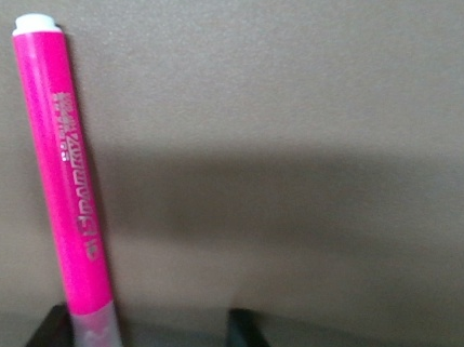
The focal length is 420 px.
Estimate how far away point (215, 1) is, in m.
0.127
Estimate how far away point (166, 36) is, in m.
0.131
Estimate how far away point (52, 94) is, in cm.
12.9
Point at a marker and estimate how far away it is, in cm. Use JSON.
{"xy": [70, 209], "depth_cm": 13.6}
